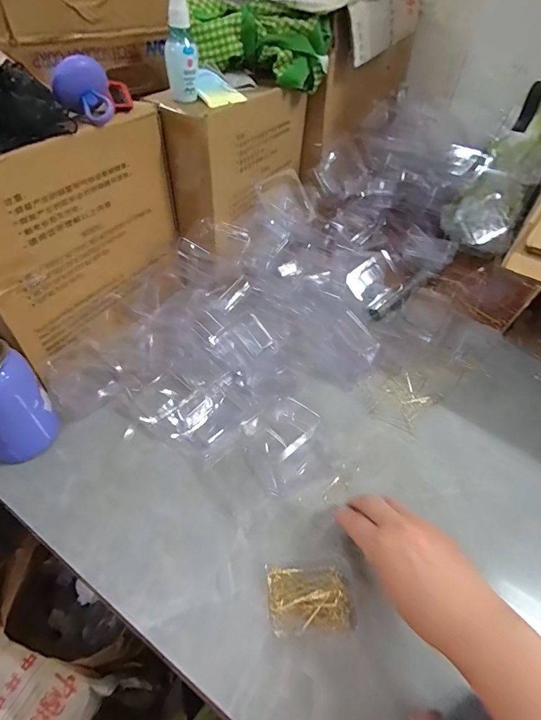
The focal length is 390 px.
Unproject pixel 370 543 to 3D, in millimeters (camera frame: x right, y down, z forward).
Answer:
(83, 152, 327)

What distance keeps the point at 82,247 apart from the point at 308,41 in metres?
0.439

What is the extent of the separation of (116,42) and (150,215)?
29.9cm

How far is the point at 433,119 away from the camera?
765 mm

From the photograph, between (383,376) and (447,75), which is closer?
(383,376)

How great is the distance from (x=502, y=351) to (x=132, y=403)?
546 mm

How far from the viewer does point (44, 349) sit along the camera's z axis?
1.582 feet

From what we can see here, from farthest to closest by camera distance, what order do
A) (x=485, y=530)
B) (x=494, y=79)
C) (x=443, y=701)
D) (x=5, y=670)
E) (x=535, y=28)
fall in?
(x=494, y=79), (x=535, y=28), (x=5, y=670), (x=485, y=530), (x=443, y=701)

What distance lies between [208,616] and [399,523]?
18.8 centimetres

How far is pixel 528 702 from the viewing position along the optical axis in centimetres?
23.0

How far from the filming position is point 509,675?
0.791ft

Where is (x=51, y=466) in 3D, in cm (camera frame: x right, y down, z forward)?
(-24.8, 12.0, 44.6)

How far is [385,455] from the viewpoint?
1.524 feet

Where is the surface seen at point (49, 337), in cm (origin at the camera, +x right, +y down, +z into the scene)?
(-27.3, -2.8, 48.2)

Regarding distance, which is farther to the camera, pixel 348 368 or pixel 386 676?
pixel 348 368

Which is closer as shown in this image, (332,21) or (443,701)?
(443,701)

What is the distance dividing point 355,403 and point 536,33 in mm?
783

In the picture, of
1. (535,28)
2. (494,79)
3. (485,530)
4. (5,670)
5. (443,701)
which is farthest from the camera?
(494,79)

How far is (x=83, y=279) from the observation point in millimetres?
491

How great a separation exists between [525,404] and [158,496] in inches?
19.17

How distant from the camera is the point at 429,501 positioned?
43.0 cm

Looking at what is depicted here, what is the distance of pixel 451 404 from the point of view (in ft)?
1.722

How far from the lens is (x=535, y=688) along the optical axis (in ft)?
0.763
